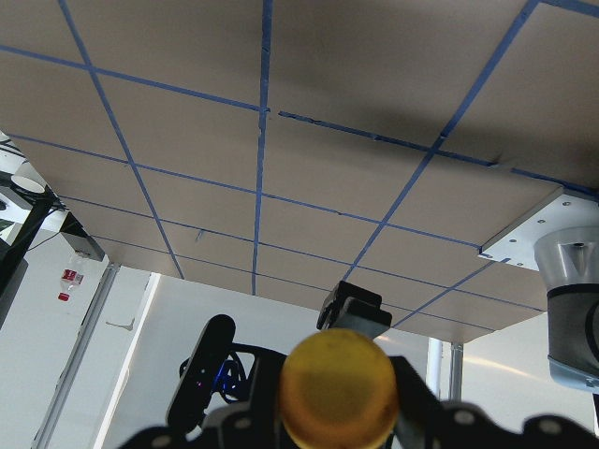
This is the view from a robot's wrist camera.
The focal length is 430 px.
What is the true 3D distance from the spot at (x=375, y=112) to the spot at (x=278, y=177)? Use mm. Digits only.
235
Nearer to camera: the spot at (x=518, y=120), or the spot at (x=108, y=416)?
spot at (x=518, y=120)
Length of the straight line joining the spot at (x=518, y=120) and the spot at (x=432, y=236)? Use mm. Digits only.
343
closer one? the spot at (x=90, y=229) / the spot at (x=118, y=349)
spot at (x=90, y=229)
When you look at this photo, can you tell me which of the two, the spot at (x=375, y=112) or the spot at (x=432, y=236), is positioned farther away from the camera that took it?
spot at (x=432, y=236)
